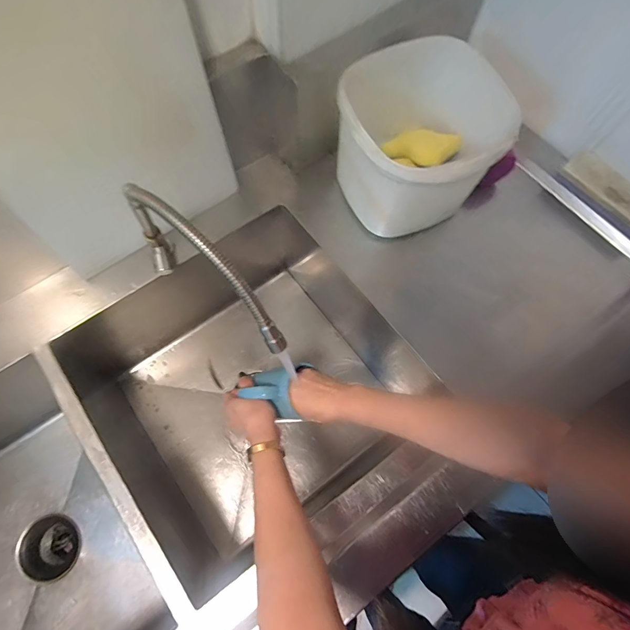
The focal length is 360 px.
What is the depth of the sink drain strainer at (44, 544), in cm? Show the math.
Opposite edges: (48, 514), (48, 582)
Physical span: about 13.0 cm
Span in the image = 582 - 514 = 68 px
Depth = focal length * physical span / span in the image = 360 * 13.0 / 68 = 68.8 cm
